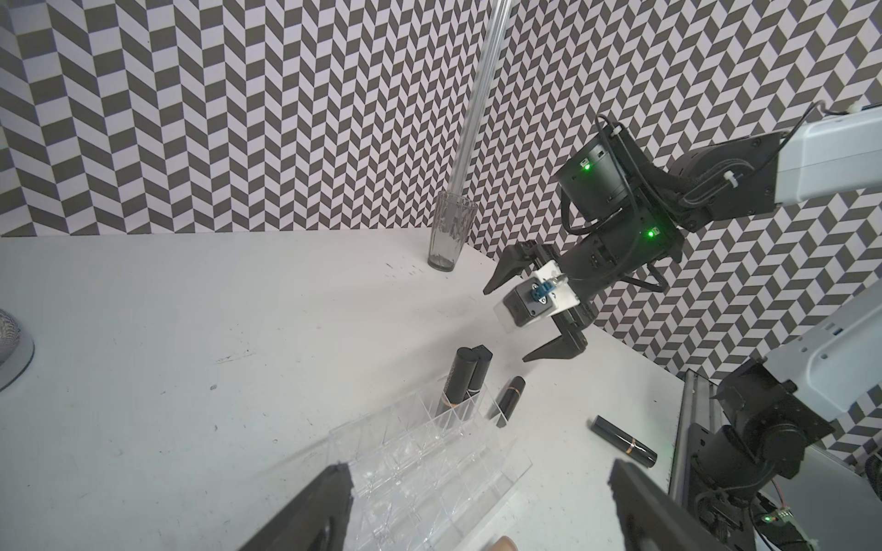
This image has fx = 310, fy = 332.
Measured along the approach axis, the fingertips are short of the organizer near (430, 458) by 0.132 metres.
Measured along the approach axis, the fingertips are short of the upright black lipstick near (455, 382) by 0.179 metres.
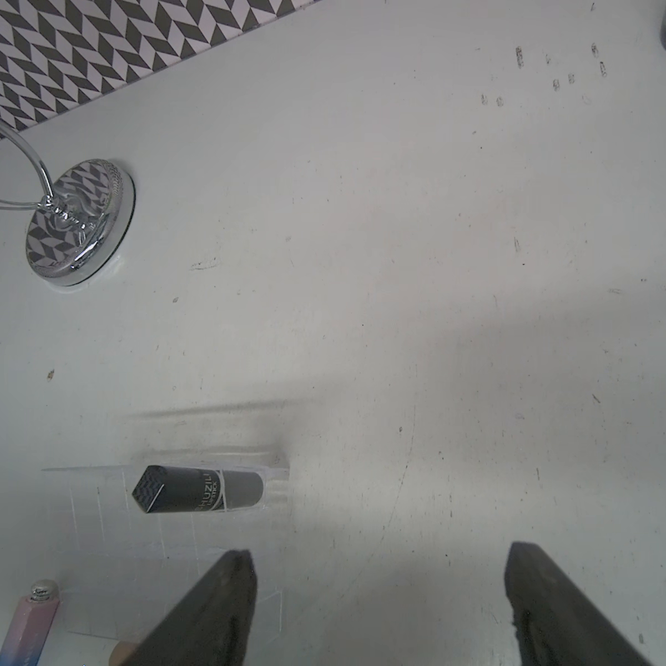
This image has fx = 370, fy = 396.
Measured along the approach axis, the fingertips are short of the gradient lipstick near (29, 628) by 0.101 metres.
